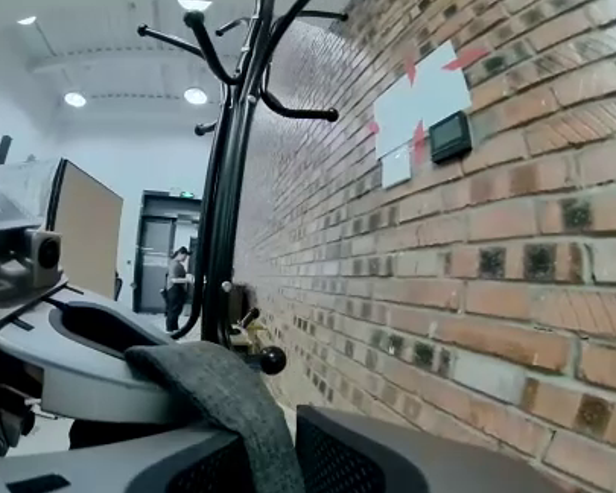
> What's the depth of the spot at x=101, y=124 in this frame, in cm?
354.6 cm
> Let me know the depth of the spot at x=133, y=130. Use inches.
151.6 in
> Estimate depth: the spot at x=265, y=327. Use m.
1.449 m
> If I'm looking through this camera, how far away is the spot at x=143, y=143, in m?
3.950 m
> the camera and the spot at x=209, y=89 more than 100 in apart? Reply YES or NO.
YES
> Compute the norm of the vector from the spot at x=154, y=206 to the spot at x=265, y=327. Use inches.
158.8 in
